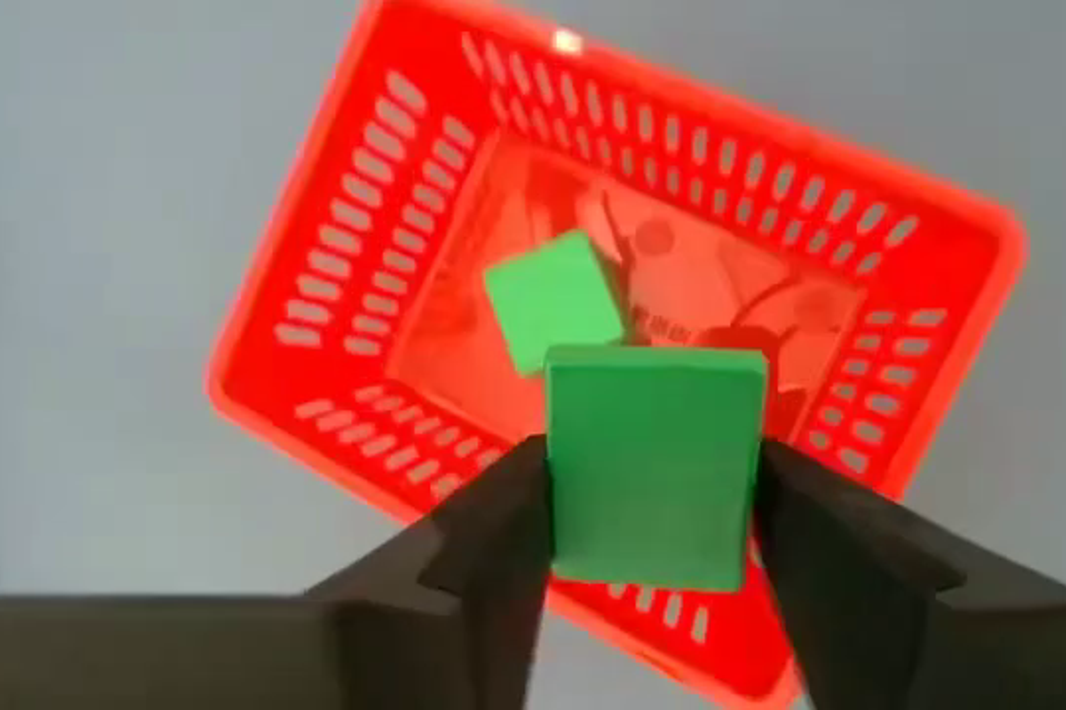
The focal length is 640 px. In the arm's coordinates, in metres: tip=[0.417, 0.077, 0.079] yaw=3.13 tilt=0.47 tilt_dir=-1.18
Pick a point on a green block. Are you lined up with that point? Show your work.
Green block: at (654, 466)
Where the gripper would land: (652, 472)
Gap right in the picture ≈ 0.002 m
Gap up in the picture ≈ 0.003 m
Picture right, in the arm's axes = (cos(yaw), sin(yaw)) = (cos(3.13), sin(3.13)) = (-1.000, 0.012)
Picture up, in the arm's axes = (-sin(yaw), cos(yaw)) = (-0.012, -1.000)
Move = gap right · picture right + gap up · picture up = 0.002 · (-1.000, 0.012) + 0.003 · (-0.012, -1.000) = (-0.002, -0.003) m
Target = tip + move = (0.417, 0.077) + (-0.002, -0.003) = (0.415, 0.074) m
Length of the move = √((-0.002)² + (-0.003)²) = 0.004 m
Lined up (within 0.02 m)? 0.004 < 0.02, so yes
